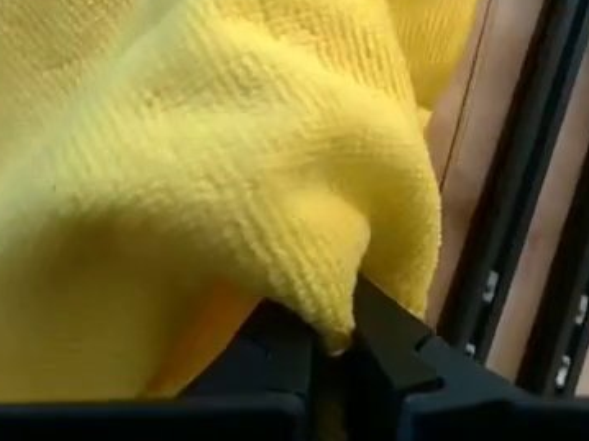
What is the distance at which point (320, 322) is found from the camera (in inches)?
3.09

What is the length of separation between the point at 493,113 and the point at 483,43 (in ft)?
0.13

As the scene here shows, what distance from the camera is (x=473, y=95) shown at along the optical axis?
0.29 meters

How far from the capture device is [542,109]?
278mm

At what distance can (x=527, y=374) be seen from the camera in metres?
0.29

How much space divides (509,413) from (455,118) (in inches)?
10.31

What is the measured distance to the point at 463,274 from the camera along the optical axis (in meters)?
0.28

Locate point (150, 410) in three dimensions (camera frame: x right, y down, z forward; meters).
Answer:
(-0.010, 0.013, 0.035)

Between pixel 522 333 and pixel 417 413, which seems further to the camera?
pixel 522 333

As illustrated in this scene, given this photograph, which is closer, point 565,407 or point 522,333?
point 565,407

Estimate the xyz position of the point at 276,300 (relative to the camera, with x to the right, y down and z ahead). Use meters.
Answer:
(-0.003, 0.012, 0.081)

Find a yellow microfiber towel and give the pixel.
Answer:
(118,150)

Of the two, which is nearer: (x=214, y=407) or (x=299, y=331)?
(x=214, y=407)

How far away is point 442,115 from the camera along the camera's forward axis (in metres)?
0.28

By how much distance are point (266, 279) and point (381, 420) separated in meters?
0.03

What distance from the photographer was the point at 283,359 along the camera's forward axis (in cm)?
6.8

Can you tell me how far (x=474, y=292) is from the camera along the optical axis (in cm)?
27.4

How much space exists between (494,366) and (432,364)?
24.3cm
